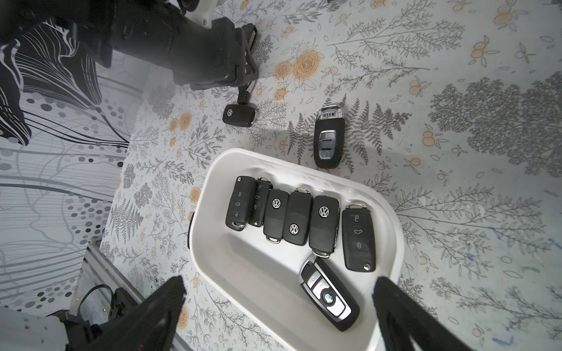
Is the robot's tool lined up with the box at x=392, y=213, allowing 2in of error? No
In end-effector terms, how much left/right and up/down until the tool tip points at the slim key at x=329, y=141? 2.5in right, then 0.4in up
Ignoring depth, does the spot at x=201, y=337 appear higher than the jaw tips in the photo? No
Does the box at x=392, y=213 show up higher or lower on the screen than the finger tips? Higher
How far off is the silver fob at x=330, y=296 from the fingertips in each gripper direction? 2.3in right, then 4.9in down, then 3.1in forward
